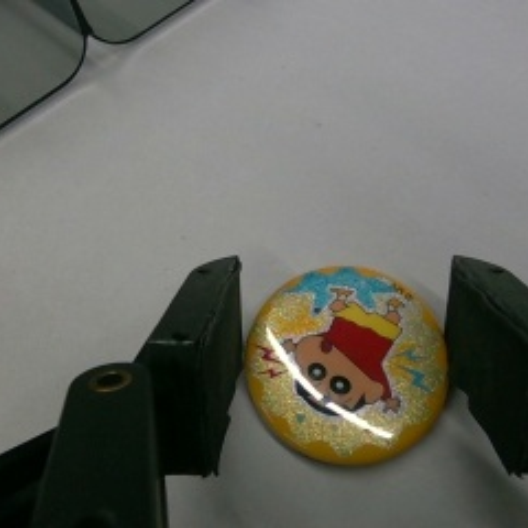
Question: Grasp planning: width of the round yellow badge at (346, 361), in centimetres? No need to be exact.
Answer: 4 centimetres.

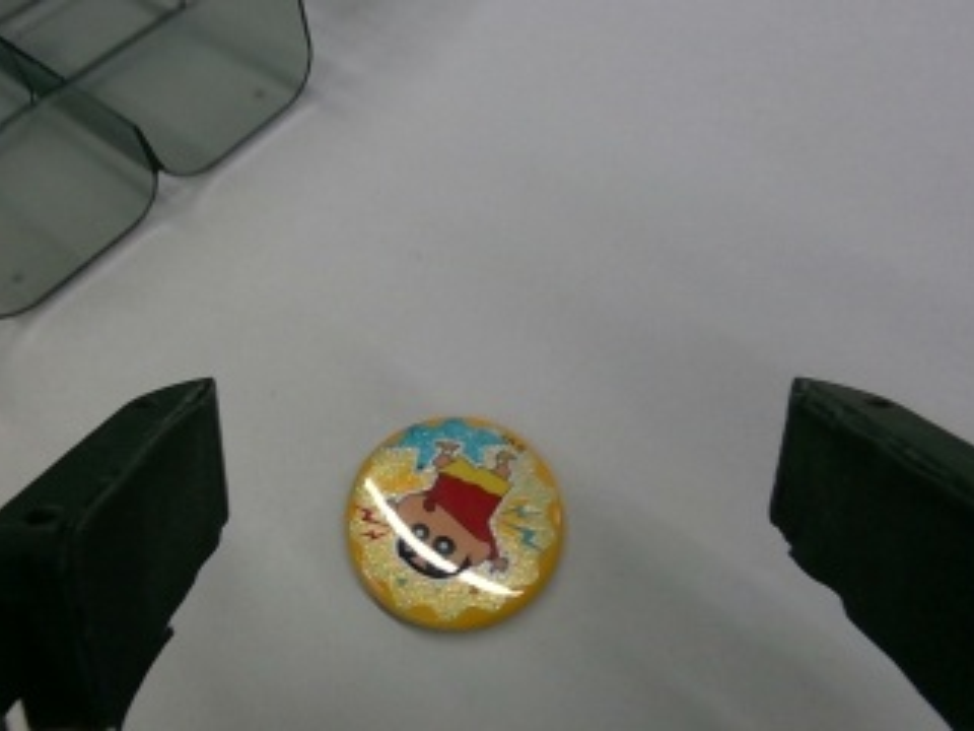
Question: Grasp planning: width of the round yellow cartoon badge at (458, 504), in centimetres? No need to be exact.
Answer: 4 centimetres.

